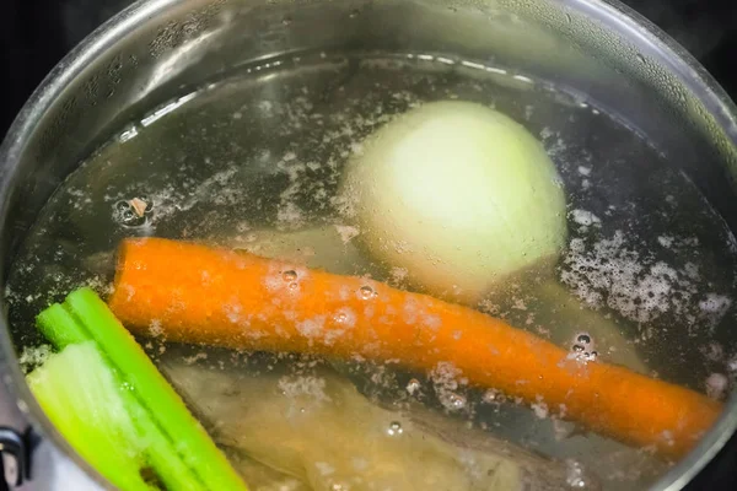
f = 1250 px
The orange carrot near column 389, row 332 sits 15 in from the camera.
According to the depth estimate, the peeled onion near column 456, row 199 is 15 in from the camera.
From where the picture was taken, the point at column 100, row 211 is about 16 in away.
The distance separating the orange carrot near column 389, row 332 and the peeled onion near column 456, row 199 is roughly 2 in.
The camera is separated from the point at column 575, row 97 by 17 in.
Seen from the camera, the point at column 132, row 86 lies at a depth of 16 in.
